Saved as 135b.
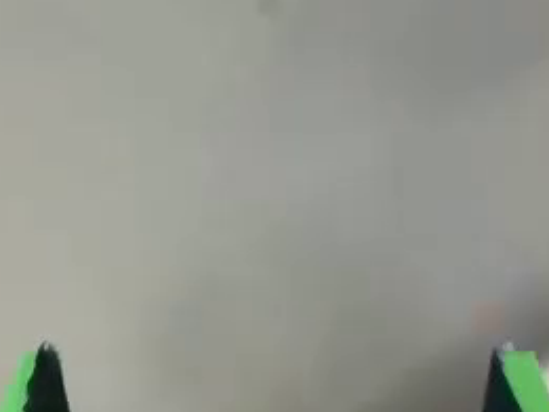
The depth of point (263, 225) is 50 centimeters.
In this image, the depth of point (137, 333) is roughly 49 centimeters.
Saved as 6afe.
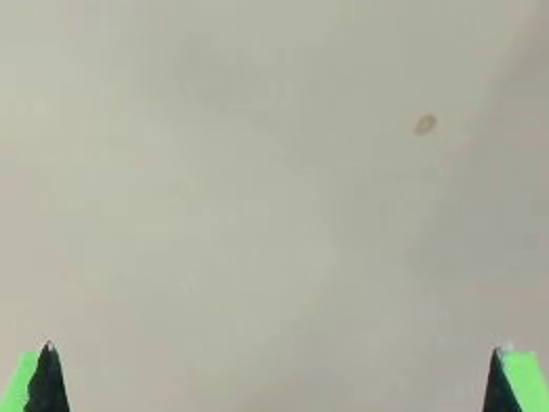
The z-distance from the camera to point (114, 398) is 44 centimeters.
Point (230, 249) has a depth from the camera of 47 centimeters.
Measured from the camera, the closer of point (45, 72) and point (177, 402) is point (177, 402).
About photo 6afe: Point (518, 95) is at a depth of 50 centimeters.
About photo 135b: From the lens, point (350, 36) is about 51 centimeters away.
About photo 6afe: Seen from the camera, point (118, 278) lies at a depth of 47 centimeters.
